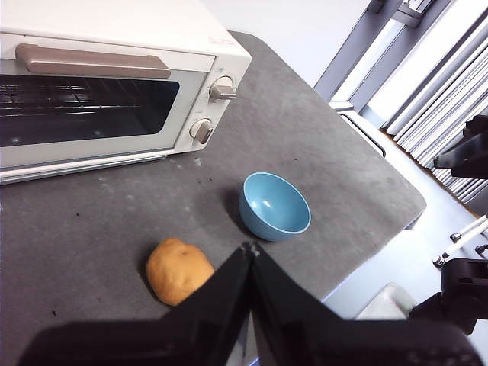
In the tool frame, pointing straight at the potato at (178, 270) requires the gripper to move down.
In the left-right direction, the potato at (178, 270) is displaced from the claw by 8.0 cm to the left.
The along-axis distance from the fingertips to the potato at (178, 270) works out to 21.8 cm.
